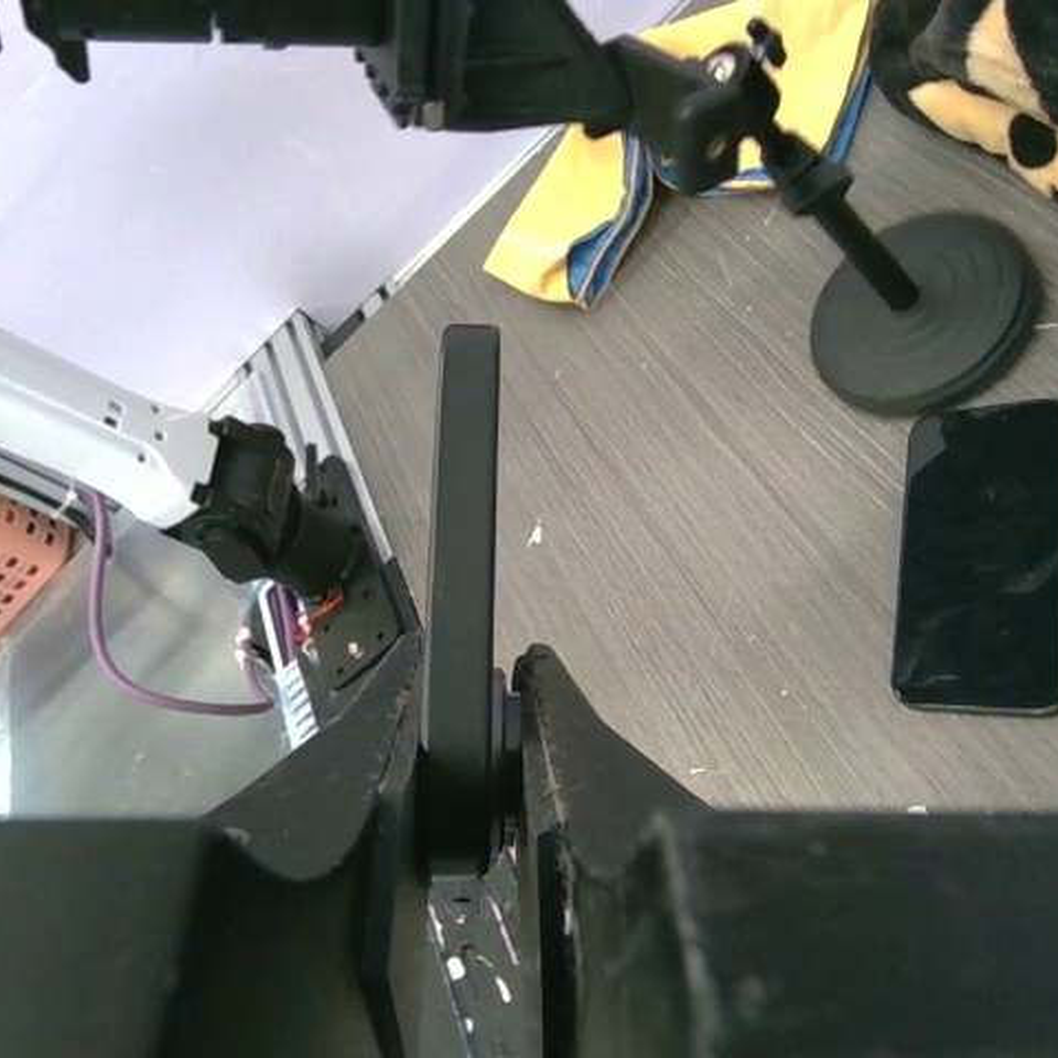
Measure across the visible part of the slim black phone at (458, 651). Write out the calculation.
Actual size ≈ 6.3 cm
Opposite edges: (456, 872), (462, 325)
Size in the image = √((462 − 456)² + (872 − 325)²) = 547 px
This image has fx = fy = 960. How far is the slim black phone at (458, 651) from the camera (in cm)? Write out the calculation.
Depth = focal length × actual size ÷ size in the image = 960 × 6.3 ÷ 547 = 11.1 cm
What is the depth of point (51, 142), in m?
0.742
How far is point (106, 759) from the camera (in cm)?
80.2
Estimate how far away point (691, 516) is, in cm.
54.1
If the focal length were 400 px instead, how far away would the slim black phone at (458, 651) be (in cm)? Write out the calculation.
Depth = focal length × actual size ÷ size in the image = 400 × 6.3 ÷ 547 = 4.6 cm
